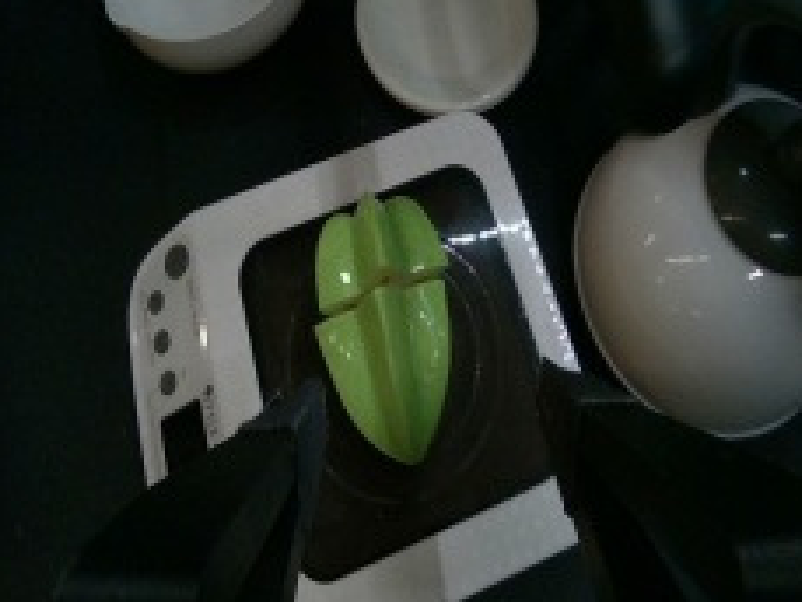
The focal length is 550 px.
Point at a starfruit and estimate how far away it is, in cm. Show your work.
Pixel: (393, 320)
Edges: (316, 330), (450, 330)
Apparent size = 450 - 316 = 134 px
True size: about 5.0 cm
Depth = focal length * true size / apparent size = 550 * 5.0 / 134 = 20.5 cm
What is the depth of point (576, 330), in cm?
26.3
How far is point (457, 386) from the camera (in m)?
0.233
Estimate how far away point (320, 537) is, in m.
0.218
